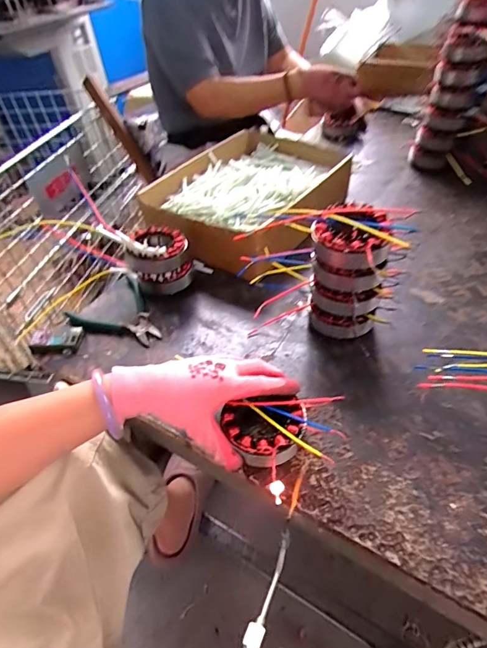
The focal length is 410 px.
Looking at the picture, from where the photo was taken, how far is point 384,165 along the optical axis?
86.3 centimetres

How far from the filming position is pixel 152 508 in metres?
0.574

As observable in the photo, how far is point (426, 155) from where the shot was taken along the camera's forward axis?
2.734ft

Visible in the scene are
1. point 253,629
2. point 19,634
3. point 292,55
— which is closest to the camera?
point 253,629

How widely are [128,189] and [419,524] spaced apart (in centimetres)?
139.2

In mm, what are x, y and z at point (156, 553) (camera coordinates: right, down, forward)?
(-153, 405, 724)

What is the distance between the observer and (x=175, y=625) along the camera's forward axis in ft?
2.617

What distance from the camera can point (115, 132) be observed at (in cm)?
131.7

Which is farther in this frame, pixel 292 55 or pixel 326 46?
pixel 326 46

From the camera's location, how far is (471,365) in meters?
0.430

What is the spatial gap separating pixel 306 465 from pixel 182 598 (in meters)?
0.604

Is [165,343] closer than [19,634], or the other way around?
[19,634]

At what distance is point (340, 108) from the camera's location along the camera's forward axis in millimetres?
939

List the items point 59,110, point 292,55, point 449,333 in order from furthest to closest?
point 59,110 > point 292,55 > point 449,333

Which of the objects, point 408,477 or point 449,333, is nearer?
point 408,477

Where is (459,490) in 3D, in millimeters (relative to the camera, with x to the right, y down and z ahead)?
(203, 157, 387)

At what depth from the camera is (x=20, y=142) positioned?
61.26 inches

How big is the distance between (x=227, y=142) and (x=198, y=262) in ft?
0.927

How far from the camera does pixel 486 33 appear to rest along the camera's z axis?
2.205 ft

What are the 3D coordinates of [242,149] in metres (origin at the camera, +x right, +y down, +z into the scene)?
(-0.002, -0.350, 0.821)

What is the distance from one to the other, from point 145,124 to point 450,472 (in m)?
1.218

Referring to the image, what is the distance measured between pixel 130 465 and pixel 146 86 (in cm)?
126.5

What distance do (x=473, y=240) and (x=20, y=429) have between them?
68.7cm
